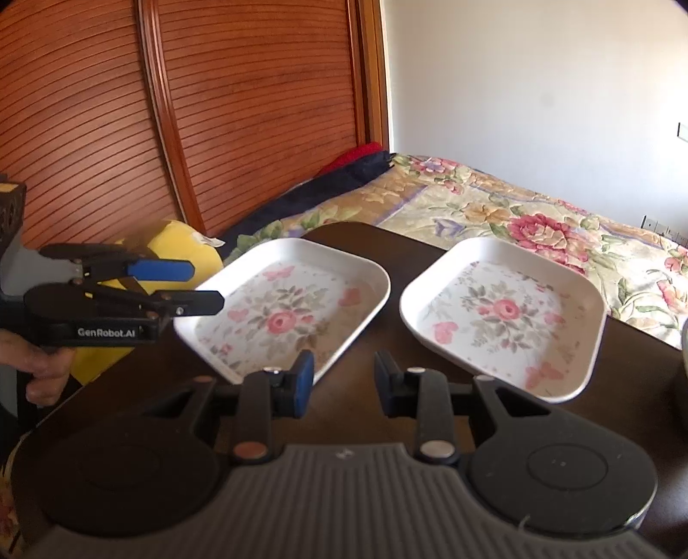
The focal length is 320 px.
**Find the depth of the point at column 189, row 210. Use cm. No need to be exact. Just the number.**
68

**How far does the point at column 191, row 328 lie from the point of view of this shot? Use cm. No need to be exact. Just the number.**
22

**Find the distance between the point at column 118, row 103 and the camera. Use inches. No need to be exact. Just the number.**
18

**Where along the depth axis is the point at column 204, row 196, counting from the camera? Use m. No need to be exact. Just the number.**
0.70

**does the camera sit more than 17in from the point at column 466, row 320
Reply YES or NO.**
NO

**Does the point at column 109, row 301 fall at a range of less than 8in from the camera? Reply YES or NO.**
YES

